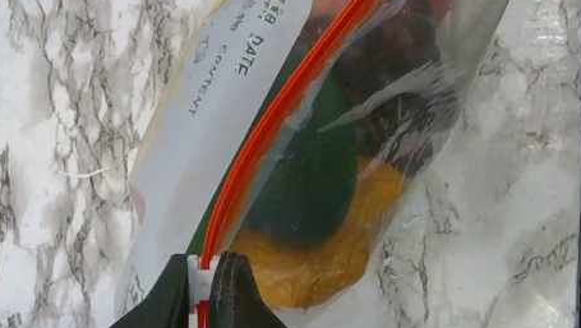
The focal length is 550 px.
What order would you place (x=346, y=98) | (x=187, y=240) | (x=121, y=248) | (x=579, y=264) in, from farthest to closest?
1. (x=121, y=248)
2. (x=579, y=264)
3. (x=346, y=98)
4. (x=187, y=240)

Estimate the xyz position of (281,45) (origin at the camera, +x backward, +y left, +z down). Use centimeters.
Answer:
(-16.7, 0.3, -3.5)

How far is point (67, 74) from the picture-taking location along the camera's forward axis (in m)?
0.390

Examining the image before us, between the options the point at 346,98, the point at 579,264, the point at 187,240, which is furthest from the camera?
the point at 579,264

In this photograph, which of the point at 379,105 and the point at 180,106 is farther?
the point at 379,105

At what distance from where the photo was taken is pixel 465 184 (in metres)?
0.326

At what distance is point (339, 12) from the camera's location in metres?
0.170

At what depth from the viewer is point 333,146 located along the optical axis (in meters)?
0.190

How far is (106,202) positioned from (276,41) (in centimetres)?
24.4

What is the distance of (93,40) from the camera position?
38.9 centimetres

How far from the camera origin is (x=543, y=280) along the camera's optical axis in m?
0.311

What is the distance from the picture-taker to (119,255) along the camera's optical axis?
361mm

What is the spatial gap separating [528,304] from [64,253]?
293 mm

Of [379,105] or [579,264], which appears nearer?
[379,105]

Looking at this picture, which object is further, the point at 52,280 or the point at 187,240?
the point at 52,280

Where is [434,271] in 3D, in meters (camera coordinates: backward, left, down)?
(-0.322, -0.082, 0.062)

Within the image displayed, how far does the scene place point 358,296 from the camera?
1.076 ft

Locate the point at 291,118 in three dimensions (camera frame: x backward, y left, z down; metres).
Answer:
(-0.171, 0.000, -0.014)

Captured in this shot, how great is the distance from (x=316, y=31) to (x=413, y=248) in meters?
0.191

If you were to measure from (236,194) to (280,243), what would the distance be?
40mm

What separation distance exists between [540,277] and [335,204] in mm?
172

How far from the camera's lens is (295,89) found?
16.2cm

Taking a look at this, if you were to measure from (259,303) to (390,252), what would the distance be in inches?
9.21
